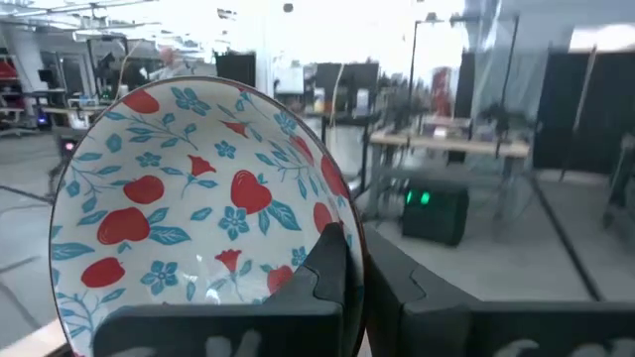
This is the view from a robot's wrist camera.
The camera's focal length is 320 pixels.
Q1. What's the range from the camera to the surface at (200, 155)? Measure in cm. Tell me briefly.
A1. In camera coordinates, the surface at (200, 155) has a depth of 14.3 cm.

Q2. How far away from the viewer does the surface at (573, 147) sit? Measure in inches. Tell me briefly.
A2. The surface at (573, 147) sits 159.9 in from the camera.

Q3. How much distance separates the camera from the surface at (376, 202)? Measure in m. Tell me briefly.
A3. The surface at (376, 202) lies at roughly 3.298 m from the camera.

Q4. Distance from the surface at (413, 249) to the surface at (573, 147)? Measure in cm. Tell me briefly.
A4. The real-world distance between the surface at (573, 147) and the surface at (413, 249) is approximately 296.5 cm.

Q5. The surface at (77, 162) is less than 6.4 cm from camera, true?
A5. no

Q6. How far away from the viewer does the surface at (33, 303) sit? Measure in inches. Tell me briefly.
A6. Looking through the camera, the surface at (33, 303) is about 75.4 in away.

